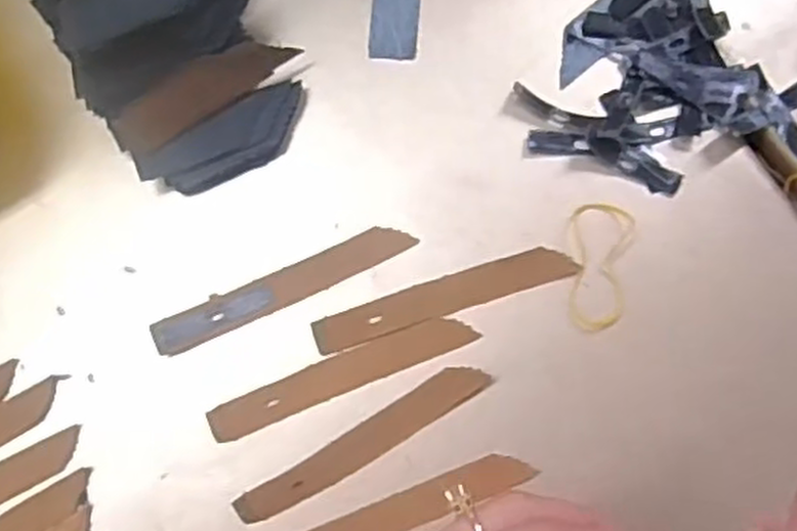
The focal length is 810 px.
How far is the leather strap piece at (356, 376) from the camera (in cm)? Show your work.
Opposite edges: (210, 430), (467, 325)
Physical size ≈ 12.7 cm
Size in pixels = √((467 − 210)² + (430 − 325)²) = 278 px
Depth = focal length × physical size ÷ size in pixels = 810 × 12.7 ÷ 278 = 37.0 cm
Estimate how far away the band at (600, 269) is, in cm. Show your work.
Opposite edges: (596, 202), (596, 334)
Physical size ≈ 6.2 cm
Size in pixels = 334 − 202 = 132 px
Depth = focal length × physical size ÷ size in pixels = 810 × 6.2 ÷ 132 = 38.0 cm
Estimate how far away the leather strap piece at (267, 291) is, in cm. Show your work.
Opposite edges: (154, 345), (409, 234)
Physical size ≈ 12.8 cm
Size in pixels = √((409 − 154)² + (345 − 234)²) = 278 px
Depth = focal length × physical size ÷ size in pixels = 810 × 12.8 ÷ 278 = 37.3 cm
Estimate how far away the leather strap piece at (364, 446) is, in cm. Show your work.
Opposite edges: (241, 520), (480, 371)
Physical size ≈ 12.7 cm
Size in pixels = √((480 − 241)² + (520 − 371)²) = 282 px
Depth = focal length × physical size ÷ size in pixels = 810 × 12.7 ÷ 282 = 36.5 cm
